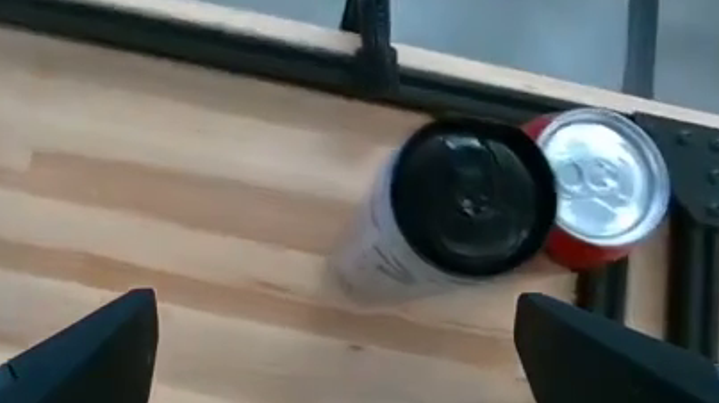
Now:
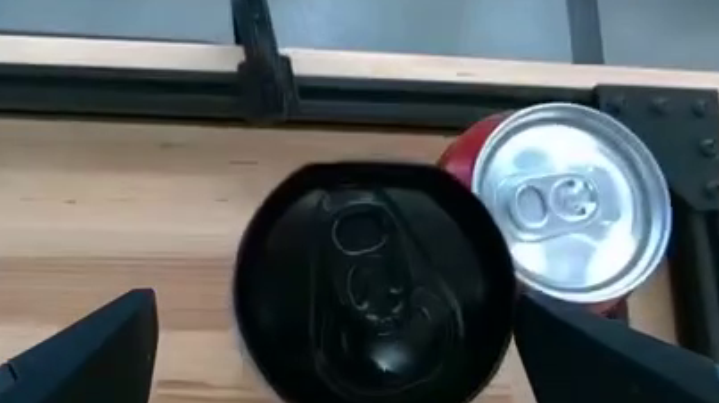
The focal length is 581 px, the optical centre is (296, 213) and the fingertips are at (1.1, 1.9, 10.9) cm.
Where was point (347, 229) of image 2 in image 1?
[464, 160]
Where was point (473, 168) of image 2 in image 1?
[537, 142]
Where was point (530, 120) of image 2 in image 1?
[581, 118]
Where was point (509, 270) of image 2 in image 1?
[553, 209]
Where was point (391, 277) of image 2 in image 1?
[484, 192]
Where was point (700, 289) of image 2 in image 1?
[689, 285]
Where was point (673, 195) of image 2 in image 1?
[676, 196]
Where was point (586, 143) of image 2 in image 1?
[617, 142]
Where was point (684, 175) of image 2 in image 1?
[692, 193]
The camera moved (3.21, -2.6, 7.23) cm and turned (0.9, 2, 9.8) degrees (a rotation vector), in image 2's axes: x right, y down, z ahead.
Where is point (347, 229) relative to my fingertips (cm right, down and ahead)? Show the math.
Same point in image 1: (464, 160)
Lens distortion: small
Without the rotation = (464, 160) rotated by (-0.9, -2, -9.8) degrees = (432, 144)
Shift in x = 432 − 347 = 85 px
Pixels from centre = 432 − 296 = 136 px
Depth = (focal length × move right − pixels from centre × move ahead) ÷ shift = (581 × 3.21 − 136 × 7.23) ÷ 85 = (1865.01 − 983.28) ÷ 85 = 881.73 ÷ 85 = 10.4 cm
Right of the camera = (x − centre x) × depth ÷ focal length = (347 − 296) × 10.4 ÷ 581 = 0.9 cm
Down from the camera = (y − centre y) × depth ÷ focal length = (229 − 213) × 10.4 ÷ 581 = 0.3 cm
From the fingertips = (right, down, depth) − fingertips = (0.9, 0.3, 10.4) − (1.1, 1.9, 10.9) = (-0.2, -1.6, -0.5) cm
Between the fingers? maybe
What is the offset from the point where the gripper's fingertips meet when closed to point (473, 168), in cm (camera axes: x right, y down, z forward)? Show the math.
Same point in image 1: (537, 142)
Lens distortion: small
Without the rotation = (537, 142) rotated by (-0.9, -2, -9.8) degrees = (499, 114)
Shift in y = 114 − 168 = -54 px
Pixels from centre = 114 − 213 = -99 px
Depth = (focal length × move down − pixels from centre × move ahead) ÷ shift = (581 × (-2.6) − (-99) × 7.23) ÷ (-54) = (-1510.6 − (-715.77)) ÷ (-54) = -794.83 ÷ (-54) = 14.7 cm
Right of the camera = (x − centre x) × depth ÷ focal length = (473 − 296) × 14.7 ÷ 581 = 4.5 cm
Down from the camera = (y − centre y) × depth ÷ focal length = (168 − 213) × 14.7 ÷ 581 = -1.1 cm
From the fingertips = (right, down, depth) − fingertips = (4.5, -1.1, 14.7) − (1.1, 1.9, 10.9) = (3.4, -3.0, 3.8) cm
Between the fingers? no
